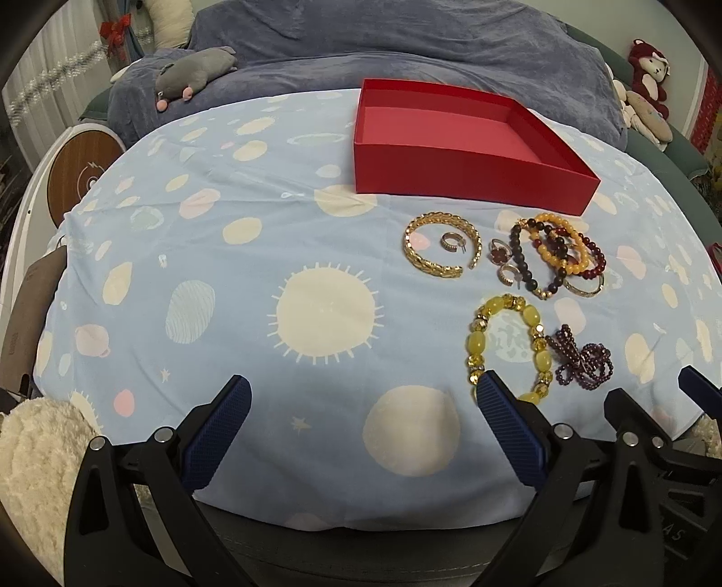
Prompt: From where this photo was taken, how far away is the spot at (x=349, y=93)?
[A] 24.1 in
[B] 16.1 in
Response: [B] 16.1 in

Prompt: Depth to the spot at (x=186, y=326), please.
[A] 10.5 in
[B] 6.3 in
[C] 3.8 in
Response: [B] 6.3 in

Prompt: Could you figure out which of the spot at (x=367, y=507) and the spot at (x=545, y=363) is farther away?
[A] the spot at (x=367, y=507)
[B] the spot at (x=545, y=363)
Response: [B] the spot at (x=545, y=363)

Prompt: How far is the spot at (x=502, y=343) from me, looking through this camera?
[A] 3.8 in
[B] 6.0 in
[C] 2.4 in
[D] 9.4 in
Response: [B] 6.0 in

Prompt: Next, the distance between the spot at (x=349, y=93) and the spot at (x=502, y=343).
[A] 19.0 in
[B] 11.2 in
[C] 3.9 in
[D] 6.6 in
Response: [A] 19.0 in

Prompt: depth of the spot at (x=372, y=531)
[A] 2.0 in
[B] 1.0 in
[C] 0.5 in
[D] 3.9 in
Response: [D] 3.9 in

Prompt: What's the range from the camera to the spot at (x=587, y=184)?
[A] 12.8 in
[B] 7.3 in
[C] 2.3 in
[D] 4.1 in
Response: [B] 7.3 in

